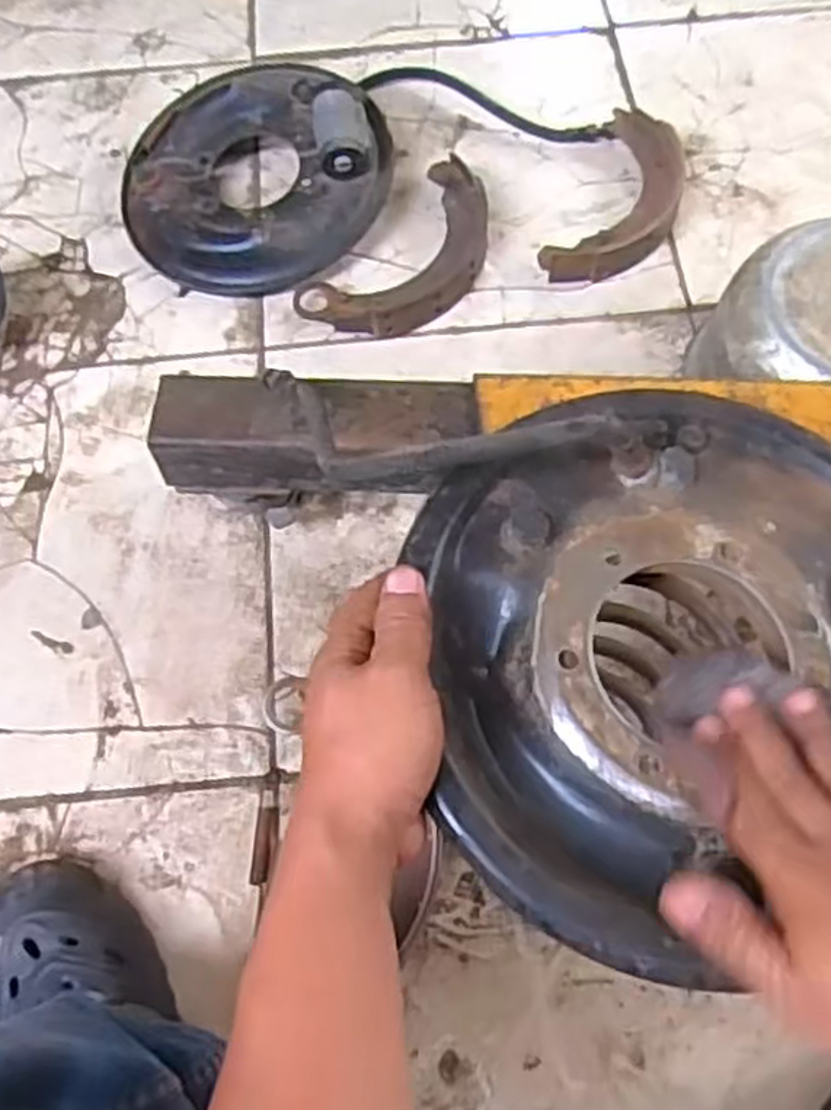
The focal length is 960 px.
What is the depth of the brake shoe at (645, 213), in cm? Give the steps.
Edge pixels: (648, 114), (556, 283)
Real size parallel to the image plane: about 19.1 cm
Size in the image = sqrt((648 - 556)^2 + (283 - 114)^2) = 192 px
Depth = focal length * real size / size in the image = 960 * 19.1 / 192 = 95.5 cm
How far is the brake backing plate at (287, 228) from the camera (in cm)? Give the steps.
Edge pixels: (122, 179), (391, 179)
Real size parallel to the image plane: about 26.8 cm
Size in the image = 391 - 122 = 269 px
Depth = focal length * real size / size in the image = 960 * 26.8 / 269 = 95.6 cm
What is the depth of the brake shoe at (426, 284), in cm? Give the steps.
Edge pixels: (304, 318), (468, 166)
Real size parallel to the image plane: about 21.7 cm
Size in the image = sqrt((468 - 304)^2 + (318 - 166)^2) = 224 px
Depth = focal length * real size / size in the image = 960 * 21.7 / 224 = 93.0 cm
